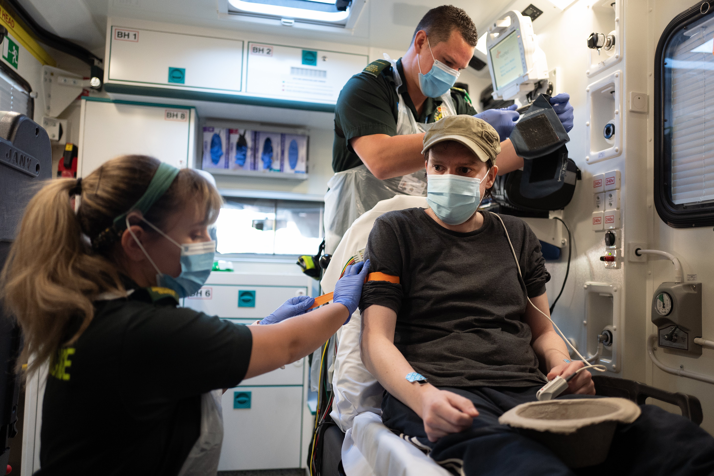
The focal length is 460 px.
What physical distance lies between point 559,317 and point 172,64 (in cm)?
323

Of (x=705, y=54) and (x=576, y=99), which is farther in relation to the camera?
(x=576, y=99)

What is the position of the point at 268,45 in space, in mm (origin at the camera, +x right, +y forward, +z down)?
(-701, 3633, -1516)

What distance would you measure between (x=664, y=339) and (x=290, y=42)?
10.6 ft

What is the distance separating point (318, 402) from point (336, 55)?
112 inches

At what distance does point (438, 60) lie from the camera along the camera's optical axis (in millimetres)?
1993

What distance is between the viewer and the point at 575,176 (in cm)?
239

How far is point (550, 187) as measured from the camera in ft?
6.80

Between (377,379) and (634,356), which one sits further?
(634,356)

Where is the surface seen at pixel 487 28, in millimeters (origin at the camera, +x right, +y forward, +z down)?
(948, 3357, -1530)

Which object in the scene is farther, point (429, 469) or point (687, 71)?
point (687, 71)

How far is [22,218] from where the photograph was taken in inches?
39.8

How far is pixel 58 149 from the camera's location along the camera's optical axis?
374 centimetres

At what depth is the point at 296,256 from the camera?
163 inches

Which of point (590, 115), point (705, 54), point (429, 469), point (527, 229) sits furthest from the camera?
point (590, 115)

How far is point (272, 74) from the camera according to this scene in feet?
11.9

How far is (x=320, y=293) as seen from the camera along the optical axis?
229 centimetres

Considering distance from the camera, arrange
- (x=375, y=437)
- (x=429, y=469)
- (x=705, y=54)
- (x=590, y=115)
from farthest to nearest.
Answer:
1. (x=590, y=115)
2. (x=705, y=54)
3. (x=375, y=437)
4. (x=429, y=469)

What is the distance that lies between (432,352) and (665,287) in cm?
129

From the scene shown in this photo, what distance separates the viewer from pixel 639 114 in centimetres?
220

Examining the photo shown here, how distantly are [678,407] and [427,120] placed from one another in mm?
1711

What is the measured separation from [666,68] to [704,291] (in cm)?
103

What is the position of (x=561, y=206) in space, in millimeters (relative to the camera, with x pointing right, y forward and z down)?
(1093, 2457, -169)
